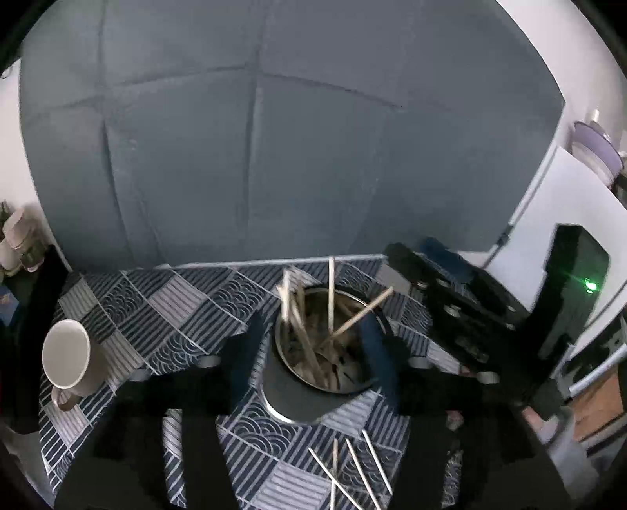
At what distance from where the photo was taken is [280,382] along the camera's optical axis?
0.185 m

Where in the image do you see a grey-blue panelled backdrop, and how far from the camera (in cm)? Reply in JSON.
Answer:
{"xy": [274, 156], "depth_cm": 30.4}

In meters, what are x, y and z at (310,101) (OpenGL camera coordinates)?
(-0.002, 0.194, -0.259)

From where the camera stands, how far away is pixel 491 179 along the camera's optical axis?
17.59 inches

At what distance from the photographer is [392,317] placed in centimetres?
41.6

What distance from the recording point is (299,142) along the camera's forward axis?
0.975 feet

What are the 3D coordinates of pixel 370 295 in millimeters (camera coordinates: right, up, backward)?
(109, -74, -444)

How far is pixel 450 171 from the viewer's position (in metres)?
0.400

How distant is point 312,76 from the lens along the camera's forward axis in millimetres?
235

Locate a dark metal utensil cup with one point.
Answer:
(309, 396)

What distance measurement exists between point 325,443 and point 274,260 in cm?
32.4

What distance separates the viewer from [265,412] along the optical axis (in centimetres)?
25.9

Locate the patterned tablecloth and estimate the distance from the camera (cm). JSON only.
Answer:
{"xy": [176, 309], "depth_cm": 33.4}

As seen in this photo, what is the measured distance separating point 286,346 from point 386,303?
11.99 inches

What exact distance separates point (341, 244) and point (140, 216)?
14.31 inches

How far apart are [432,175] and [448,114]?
0.123 meters

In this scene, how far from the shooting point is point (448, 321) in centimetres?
11.4

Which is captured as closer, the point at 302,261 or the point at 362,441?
the point at 362,441

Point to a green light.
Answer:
(591, 286)

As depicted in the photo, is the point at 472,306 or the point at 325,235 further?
the point at 325,235

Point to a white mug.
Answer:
(68, 357)

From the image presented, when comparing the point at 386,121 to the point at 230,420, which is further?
the point at 386,121
